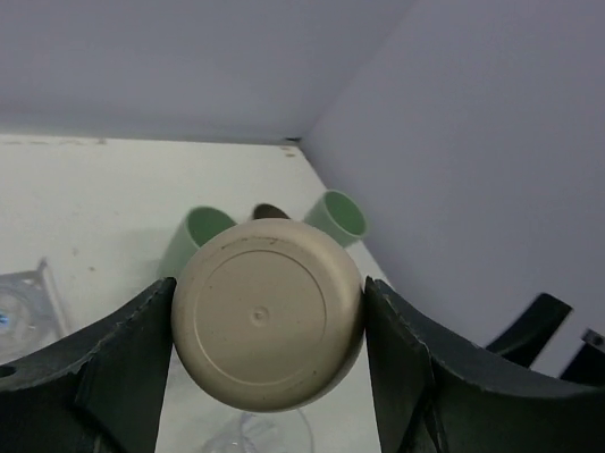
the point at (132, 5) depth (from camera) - 526 mm
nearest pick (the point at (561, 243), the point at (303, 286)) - the point at (303, 286)
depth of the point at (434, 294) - 860 mm
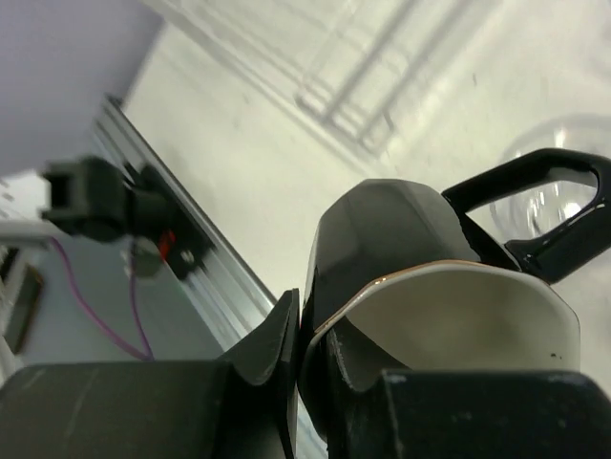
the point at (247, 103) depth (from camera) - 481 mm
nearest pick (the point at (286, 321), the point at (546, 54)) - the point at (286, 321)
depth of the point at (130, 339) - 561 mm
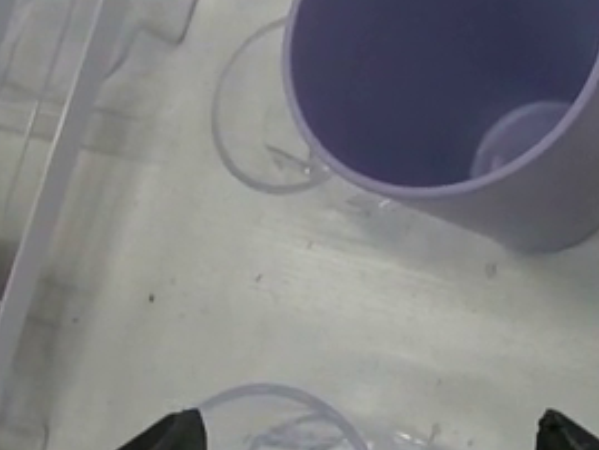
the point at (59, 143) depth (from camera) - 370 mm
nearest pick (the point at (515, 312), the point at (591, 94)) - the point at (591, 94)
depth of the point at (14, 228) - 446 mm
